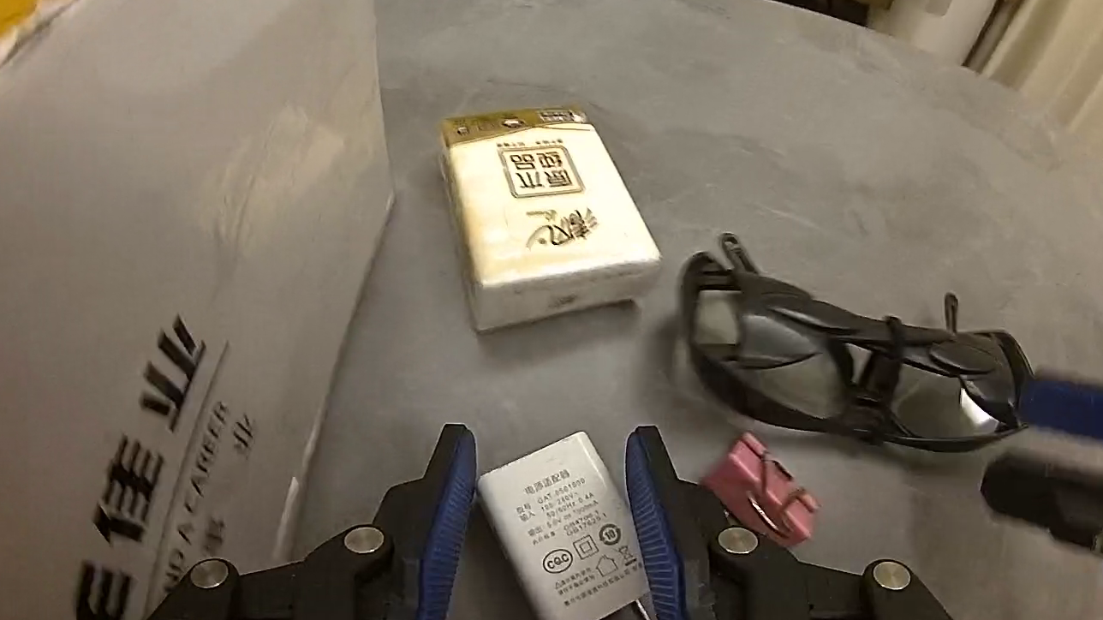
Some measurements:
the pink clip observed depth (mm) = 126
the white box at (551, 228) width (mm) = 54
farther target (the white box at (551, 228), the white charger) = white box
